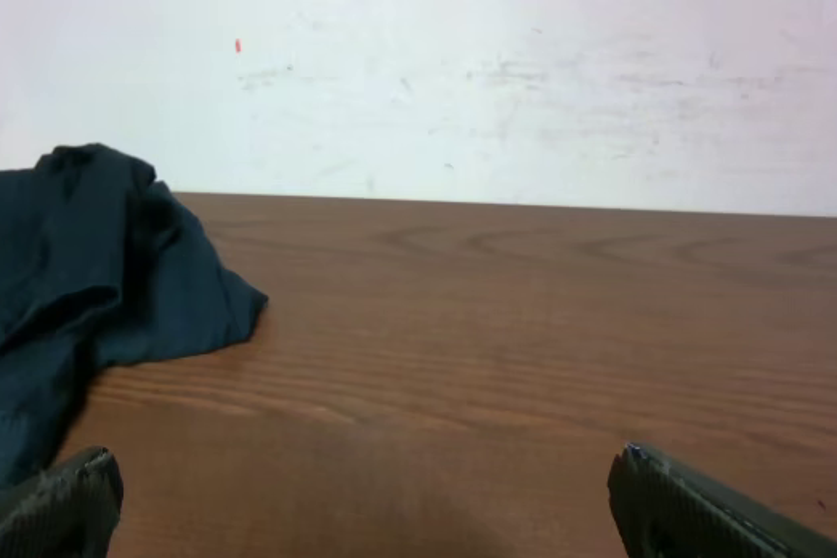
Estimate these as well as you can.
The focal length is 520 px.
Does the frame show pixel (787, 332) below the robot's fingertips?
No.
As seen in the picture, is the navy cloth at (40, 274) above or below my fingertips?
In the picture, the navy cloth at (40, 274) is above the fingertips.
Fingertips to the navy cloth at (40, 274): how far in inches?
Around 12.3 inches to the navy cloth at (40, 274).
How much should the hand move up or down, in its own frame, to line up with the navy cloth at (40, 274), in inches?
Go 2.5 inches down.
